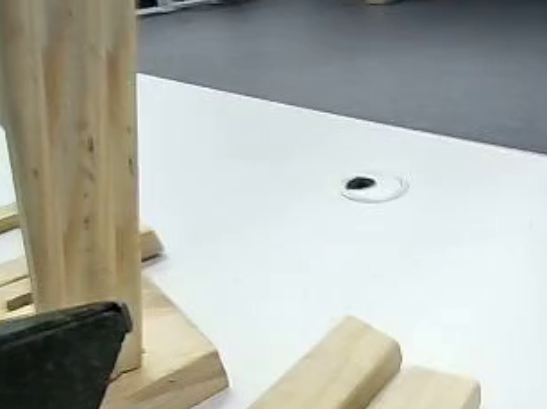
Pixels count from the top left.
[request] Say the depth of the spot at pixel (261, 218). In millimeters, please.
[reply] It's roughly 444 millimeters from the lens.
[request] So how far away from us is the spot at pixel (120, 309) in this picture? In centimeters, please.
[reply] I'd estimate 9.9 centimeters.
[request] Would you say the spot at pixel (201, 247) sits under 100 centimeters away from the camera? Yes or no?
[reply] Yes
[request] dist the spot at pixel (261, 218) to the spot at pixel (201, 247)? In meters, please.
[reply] Somewhere around 0.055 meters.
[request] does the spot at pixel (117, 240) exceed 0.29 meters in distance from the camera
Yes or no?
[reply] No
